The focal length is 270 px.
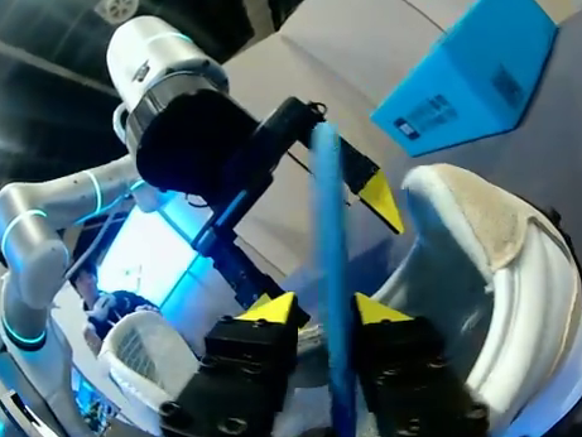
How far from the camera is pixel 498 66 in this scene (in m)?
0.212

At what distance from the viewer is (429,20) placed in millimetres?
1298

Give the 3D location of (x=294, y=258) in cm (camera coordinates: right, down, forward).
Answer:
(2.5, 29.0, 192.5)

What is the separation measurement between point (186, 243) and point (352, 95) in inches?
63.78

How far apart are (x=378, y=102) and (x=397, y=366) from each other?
1926 millimetres

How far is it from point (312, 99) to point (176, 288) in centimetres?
171.4

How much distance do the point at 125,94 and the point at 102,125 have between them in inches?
194.93

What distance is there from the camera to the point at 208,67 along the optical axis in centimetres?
19.8

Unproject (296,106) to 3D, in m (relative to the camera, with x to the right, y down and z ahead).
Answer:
(0.002, -0.070, 0.156)

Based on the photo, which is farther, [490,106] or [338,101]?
[338,101]

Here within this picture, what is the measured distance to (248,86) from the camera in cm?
157.0

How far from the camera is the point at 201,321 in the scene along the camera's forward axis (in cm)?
190.1

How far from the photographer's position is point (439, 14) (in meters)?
1.232

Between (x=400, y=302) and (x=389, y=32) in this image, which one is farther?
(x=389, y=32)

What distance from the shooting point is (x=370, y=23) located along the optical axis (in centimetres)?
145.3

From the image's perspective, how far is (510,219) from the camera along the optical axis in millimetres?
53

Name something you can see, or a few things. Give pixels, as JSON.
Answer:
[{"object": "insole", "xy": [330, 217]}]

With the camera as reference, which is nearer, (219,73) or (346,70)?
(219,73)
